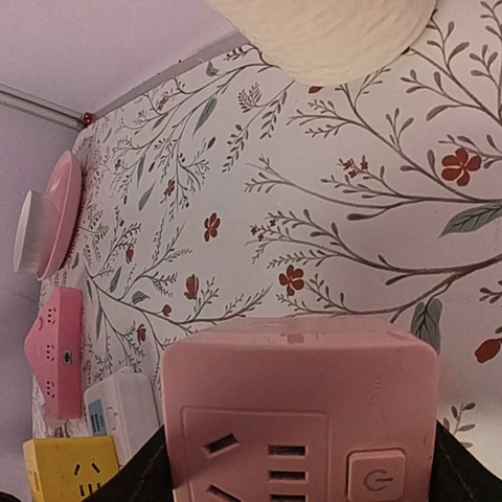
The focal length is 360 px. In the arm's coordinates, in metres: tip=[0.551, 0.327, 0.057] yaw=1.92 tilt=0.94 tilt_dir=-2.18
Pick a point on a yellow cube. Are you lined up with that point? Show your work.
Yellow cube: pixel (68, 468)
Where the gripper would land if lowered straight down: (301, 431)
Error right in the image ≈ -0.173 m
Error up in the image ≈ -0.060 m
Image right, in the arm's axes = (cos(yaw), sin(yaw)) = (cos(1.92), sin(1.92)) = (-0.342, 0.940)
Image up, in the arm's axes = (-sin(yaw), cos(yaw)) = (-0.940, -0.342)
Move = error right × image right + error up × image up = -0.173 × (-0.342, 0.940) + (-0.060) × (-0.940, -0.342) = (0.116, -0.142) m
Target = tip + move = (0.551, 0.327) + (0.116, -0.142) = (0.667, 0.185) m
Distance to move = √(0.116² + (-0.142)²) = 0.183 m
Lined up (within 0.02 m)? 0.183 ≥ 0.02, so no
